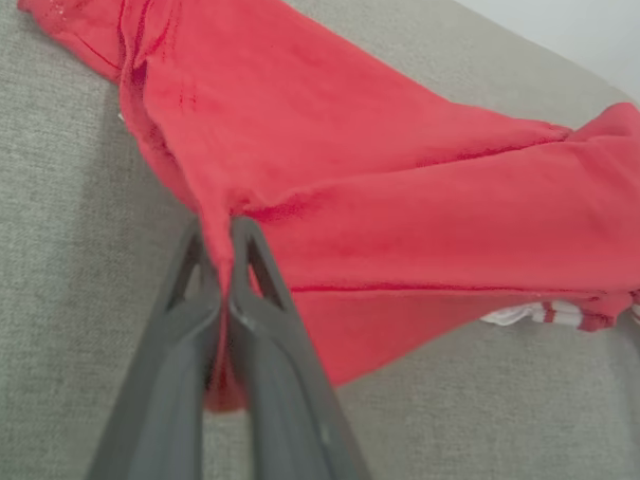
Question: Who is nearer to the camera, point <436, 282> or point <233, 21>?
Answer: point <436, 282>

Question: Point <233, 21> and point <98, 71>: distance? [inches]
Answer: 3.1

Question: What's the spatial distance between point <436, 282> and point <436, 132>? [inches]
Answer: 3.9

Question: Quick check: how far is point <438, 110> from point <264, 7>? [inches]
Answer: 4.2

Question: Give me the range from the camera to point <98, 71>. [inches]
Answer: 7.0

